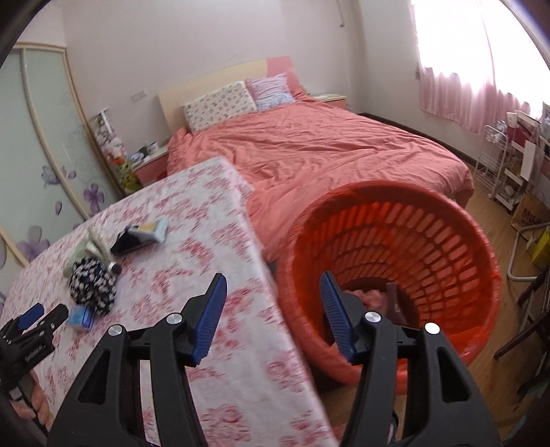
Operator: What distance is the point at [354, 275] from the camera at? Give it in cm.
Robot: around 40.8 centimetres
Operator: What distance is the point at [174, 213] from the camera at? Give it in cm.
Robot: around 33.1 centimetres
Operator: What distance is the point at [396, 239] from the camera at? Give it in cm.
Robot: around 32.8 centimetres
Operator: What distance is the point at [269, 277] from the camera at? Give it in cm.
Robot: around 21.8 centimetres
